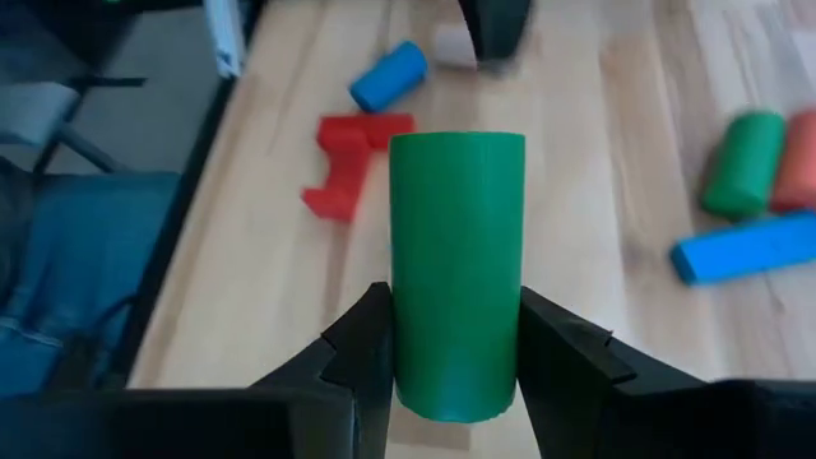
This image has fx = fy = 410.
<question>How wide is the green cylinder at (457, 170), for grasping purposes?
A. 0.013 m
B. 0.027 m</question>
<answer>B</answer>
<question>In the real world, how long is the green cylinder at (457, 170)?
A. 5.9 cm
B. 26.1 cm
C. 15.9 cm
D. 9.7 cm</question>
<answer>A</answer>
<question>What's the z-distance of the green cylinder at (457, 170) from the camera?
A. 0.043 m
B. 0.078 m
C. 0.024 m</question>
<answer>B</answer>
